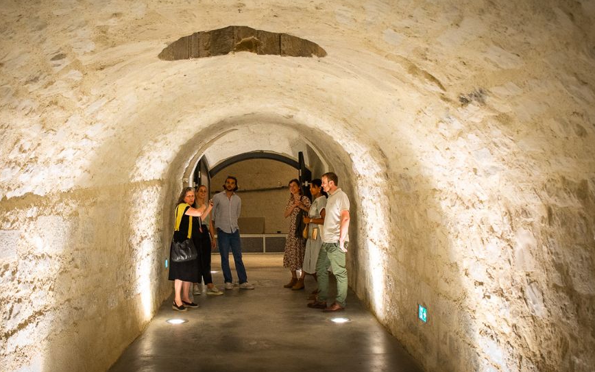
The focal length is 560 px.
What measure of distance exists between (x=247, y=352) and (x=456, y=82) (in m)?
3.50

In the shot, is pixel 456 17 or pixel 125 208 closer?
pixel 456 17

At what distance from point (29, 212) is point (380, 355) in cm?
342

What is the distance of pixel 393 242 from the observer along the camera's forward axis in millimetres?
5882

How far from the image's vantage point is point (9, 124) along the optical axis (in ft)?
8.81

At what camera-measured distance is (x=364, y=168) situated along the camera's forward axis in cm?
659

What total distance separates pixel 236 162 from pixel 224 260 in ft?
21.0

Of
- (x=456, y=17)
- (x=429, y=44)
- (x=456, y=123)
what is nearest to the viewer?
(x=456, y=17)

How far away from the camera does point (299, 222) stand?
8.52 meters

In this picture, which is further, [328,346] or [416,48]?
[328,346]

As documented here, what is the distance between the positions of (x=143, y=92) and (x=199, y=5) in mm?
1595

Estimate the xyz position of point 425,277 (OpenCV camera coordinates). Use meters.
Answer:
(1.05, 0.75, 4.81)

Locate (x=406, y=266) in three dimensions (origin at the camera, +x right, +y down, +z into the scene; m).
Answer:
(1.01, 0.74, 5.41)

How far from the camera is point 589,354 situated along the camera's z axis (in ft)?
8.27

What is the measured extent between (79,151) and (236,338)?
2870 mm

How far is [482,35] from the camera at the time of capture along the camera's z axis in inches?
89.2

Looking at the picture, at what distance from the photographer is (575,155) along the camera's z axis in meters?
2.38

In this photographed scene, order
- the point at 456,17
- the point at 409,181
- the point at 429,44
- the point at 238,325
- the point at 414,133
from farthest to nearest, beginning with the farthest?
1. the point at 238,325
2. the point at 409,181
3. the point at 414,133
4. the point at 429,44
5. the point at 456,17

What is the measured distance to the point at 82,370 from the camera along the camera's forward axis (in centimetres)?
414

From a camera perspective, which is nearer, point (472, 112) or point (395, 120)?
point (472, 112)

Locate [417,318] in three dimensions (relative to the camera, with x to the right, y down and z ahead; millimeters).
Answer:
(1035, 1147, 5067)

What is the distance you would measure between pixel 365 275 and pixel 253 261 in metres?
5.49

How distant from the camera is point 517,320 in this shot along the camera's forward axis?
3.16 meters
